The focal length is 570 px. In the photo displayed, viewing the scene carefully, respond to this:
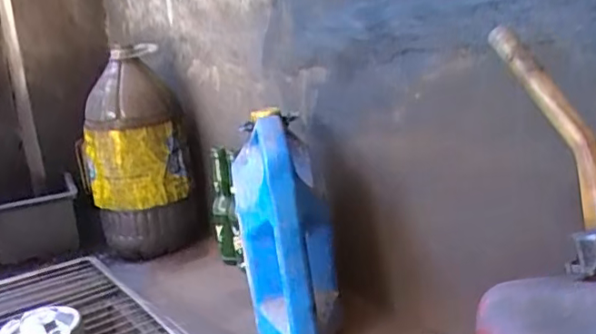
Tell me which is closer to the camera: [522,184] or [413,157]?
[522,184]

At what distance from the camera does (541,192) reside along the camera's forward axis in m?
0.64

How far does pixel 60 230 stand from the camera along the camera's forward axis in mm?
1276

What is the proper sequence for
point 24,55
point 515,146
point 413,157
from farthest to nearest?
point 24,55 → point 413,157 → point 515,146

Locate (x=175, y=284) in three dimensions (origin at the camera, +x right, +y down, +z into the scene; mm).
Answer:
(-218, 210, 1009)

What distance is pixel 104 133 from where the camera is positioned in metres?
1.07

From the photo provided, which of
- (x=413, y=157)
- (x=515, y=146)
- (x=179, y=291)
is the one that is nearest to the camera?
(x=515, y=146)

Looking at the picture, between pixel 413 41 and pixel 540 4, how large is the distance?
0.459 ft

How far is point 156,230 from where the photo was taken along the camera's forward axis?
3.723 feet

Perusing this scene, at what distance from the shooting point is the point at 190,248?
1.12 metres

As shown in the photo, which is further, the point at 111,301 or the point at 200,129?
the point at 200,129

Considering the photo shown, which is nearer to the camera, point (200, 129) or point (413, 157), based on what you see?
point (413, 157)

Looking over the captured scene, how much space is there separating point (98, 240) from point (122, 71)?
37.4 cm

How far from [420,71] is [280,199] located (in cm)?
23.3

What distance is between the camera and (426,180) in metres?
0.71

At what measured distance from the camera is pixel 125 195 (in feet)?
3.64

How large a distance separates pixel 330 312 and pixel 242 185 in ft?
0.67

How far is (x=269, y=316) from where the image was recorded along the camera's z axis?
0.75 meters

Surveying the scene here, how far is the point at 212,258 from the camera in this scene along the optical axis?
1087 millimetres

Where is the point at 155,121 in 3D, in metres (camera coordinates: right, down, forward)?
(-0.269, -0.087, 1.072)

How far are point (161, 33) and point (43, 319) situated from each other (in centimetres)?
68.2

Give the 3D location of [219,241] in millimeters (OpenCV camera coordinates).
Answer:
(-150, 143, 1084)

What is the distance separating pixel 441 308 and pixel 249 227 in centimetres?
26.8
